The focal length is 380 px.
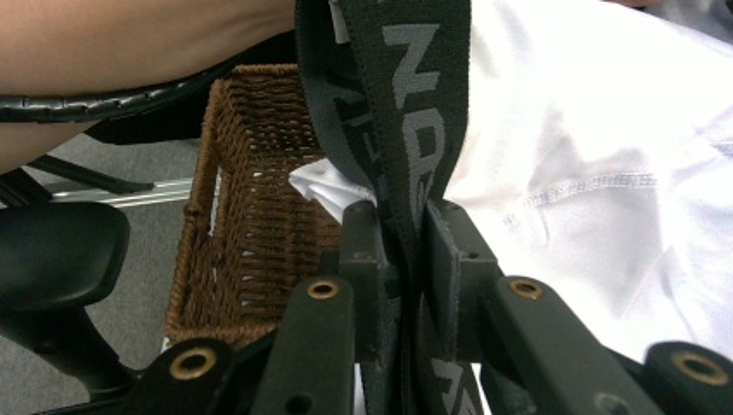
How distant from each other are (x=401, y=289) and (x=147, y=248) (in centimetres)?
127.1

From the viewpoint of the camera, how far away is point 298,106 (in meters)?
0.391

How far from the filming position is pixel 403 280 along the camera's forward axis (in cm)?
8.8

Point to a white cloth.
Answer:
[324, 185]

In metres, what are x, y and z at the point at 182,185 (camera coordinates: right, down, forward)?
(-0.626, -0.072, 1.278)

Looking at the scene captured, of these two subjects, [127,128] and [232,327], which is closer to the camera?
[232,327]

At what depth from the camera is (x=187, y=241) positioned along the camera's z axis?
0.239 m

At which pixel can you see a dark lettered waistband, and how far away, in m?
(407, 104), 0.084 m

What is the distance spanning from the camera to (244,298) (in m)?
0.332

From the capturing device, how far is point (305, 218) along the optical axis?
0.383 metres

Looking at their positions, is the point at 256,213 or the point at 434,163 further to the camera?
the point at 256,213

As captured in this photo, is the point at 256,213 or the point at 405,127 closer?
the point at 405,127

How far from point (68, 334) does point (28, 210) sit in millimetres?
141

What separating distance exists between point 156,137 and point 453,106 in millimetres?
1308

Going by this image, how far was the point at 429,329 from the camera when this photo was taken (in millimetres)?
84

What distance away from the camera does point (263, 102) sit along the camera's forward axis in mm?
384

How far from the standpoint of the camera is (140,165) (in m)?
1.346

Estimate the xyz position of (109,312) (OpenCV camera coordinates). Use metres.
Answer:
(-0.713, 0.293, 1.038)

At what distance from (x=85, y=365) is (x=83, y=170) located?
100.6 centimetres
